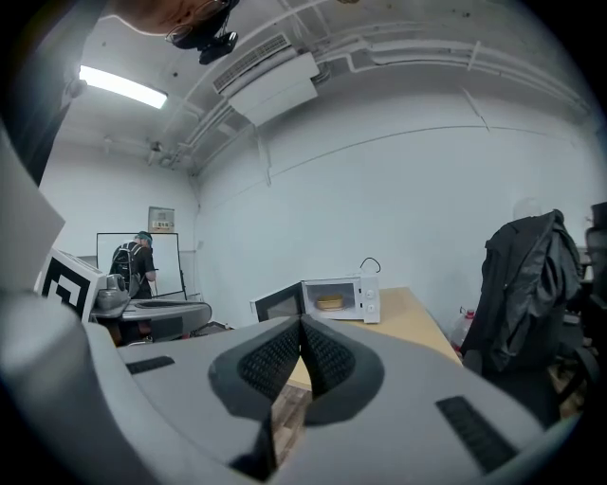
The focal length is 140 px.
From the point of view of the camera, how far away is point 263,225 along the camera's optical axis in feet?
5.217

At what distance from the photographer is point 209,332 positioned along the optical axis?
6.163ft

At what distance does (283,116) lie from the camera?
147.4 cm

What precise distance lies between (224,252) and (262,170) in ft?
4.086

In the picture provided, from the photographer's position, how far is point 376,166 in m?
1.082

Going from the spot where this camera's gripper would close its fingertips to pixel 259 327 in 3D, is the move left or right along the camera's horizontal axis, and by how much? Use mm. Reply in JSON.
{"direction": "left", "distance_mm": 26}

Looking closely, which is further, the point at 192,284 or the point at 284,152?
the point at 192,284

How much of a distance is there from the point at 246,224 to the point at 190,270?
1.420 meters

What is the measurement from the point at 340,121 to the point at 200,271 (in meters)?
2.995

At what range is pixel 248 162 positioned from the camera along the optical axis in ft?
5.577

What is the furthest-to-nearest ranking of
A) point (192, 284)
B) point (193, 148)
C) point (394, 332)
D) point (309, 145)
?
1. point (192, 284)
2. point (193, 148)
3. point (309, 145)
4. point (394, 332)

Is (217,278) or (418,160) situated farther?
(217,278)

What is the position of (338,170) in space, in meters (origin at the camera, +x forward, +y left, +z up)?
(1.223, -0.318, 0.676)

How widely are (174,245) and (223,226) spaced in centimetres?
76.7

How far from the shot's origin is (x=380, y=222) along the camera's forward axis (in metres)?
1.091

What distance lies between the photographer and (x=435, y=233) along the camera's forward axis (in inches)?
35.46

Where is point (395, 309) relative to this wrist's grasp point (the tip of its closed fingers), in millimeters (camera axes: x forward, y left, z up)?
(589, -535, -327)

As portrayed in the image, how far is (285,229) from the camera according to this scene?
4.822 feet

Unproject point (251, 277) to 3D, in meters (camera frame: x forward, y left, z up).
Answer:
(1.685, 0.641, -0.422)

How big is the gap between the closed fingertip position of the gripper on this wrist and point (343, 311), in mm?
777

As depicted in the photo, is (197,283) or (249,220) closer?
(249,220)

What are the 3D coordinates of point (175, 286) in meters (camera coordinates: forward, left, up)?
(1.554, 1.774, -0.607)

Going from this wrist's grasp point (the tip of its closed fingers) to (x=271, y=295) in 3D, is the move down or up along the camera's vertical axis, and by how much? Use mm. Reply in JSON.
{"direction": "down", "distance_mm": 173}

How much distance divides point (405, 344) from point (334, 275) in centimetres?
124.6

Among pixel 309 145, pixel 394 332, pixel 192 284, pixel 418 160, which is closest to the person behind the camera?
pixel 394 332

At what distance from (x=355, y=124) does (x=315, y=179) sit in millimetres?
703

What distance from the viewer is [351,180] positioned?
1178mm
